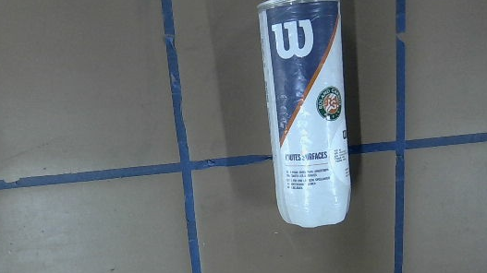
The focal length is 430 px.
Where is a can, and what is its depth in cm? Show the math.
Pixel: (307, 106)
Opposite edges: (268, 113), (343, 107)
Apparent size = √((343 - 268)² + (113 - 107)²) = 75 px
Actual size ≈ 7.0 cm
Depth = focal length · actual size / apparent size = 430 · 7.0 / 75 = 40.1 cm
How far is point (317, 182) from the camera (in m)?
0.401
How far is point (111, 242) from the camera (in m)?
0.473
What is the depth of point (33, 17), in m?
0.415
